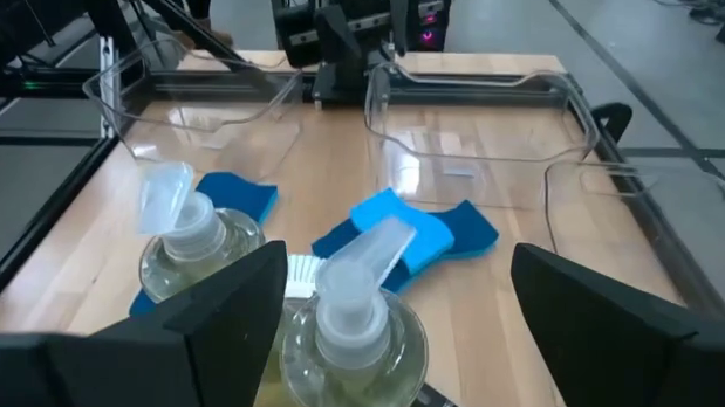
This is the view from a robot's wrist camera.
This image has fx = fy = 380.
Input: Camera-wise, the spot at pixel [712, 45] or the spot at pixel [429, 271], which is closer?
Output: the spot at pixel [429, 271]
Input: Need depth of the spot at pixel [161, 204] from the camera. In centimeters, please.
Output: 14.3 centimetres
Input: Pick the farther one: the spot at pixel [657, 374] or the spot at pixel [42, 267].
Output: the spot at pixel [42, 267]
Input: Report the depth value at the spot at pixel [466, 173]. In centimeters, please.
Output: 51.7 centimetres
Input: How much distance separates the camera from the spot at pixel [679, 87] in centimeters?
Output: 229.4 centimetres
Input: what is distance between the spot at pixel [712, 45] and the spot at pixel [679, 87]
In centimeters, please.
Output: 76.6 centimetres
Input: If I drew a straight line from the spot at pixel [657, 374] to the spot at pixel [466, 173], how long would it be in centimeters?
Output: 47.1 centimetres
